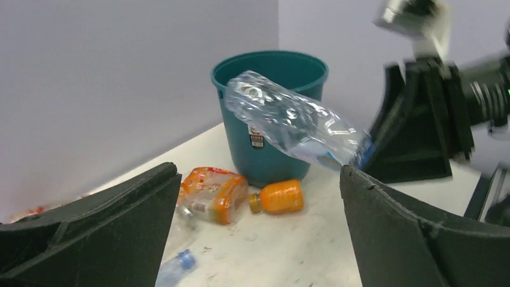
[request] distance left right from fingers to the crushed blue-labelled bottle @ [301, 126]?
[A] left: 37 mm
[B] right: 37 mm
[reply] B
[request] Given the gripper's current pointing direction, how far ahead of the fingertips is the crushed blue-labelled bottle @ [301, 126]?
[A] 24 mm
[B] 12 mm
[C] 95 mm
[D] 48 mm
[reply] C
